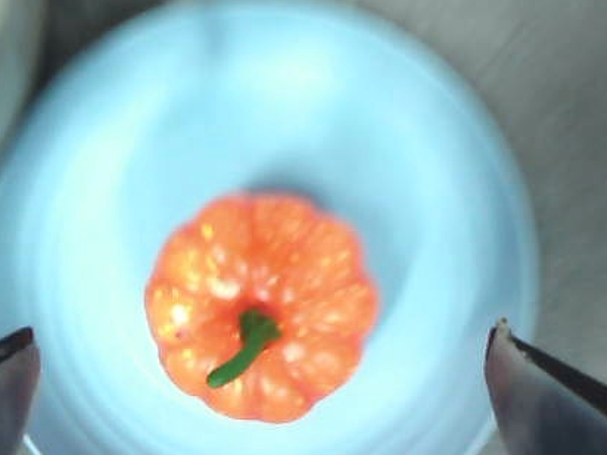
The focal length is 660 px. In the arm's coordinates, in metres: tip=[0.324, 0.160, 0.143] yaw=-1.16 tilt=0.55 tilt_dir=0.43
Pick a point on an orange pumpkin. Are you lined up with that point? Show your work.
Orange pumpkin: pixel (262, 305)
Spot straight below the gripper: (262, 343)
Error right in the image ~ 0.001 m
Error up in the image ~ 0.012 m
Image right, in the arm's axes = (cos(yaw), sin(yaw)) = (cos(-1.16), sin(-1.16)) = (0.399, -0.917)
Image up, in the arm's axes = (-sin(yaw), cos(yaw)) = (0.917, 0.399)
Move = error right * image right + error up * image up = 0.001 * (0.399, -0.917) + 0.012 * (0.917, 0.399) = (0.011, 0.004) m
Target = tip + move = (0.324, 0.160) + (0.011, 0.004) = (0.335, 0.164) m
Length of the move = sqrt(0.011**2 + 0.004**2) = 0.012 m
Lined up (within 0.02 m)? 0.012 < 0.02, so yes
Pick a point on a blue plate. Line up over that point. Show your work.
Blue plate: pixel (118, 130)
Spot straight below the gripper: (262, 343)
Error right in the image ~ -0.058 m
Error up in the image ~ 0.082 m
Image right, in the arm's axes = (cos(yaw), sin(yaw)) = (cos(-1.16), sin(-1.16)) = (0.399, -0.917)
Image up, in the arm's axes = (-sin(yaw), cos(yaw)) = (0.917, 0.399)
Move = error right * image right + error up * image up = -0.058 * (0.399, -0.917) + 0.082 * (0.917, 0.399) = (0.052, 0.086) m
Target = tip + move = (0.324, 0.160) + (0.052, 0.086) = (0.376, 0.246) m
Length of the move = sqrt(0.052**2 + 0.086**2) = 0.100 m
Lined up to begin with (within 0.02 m)? 0.100 >= 0.02, so no
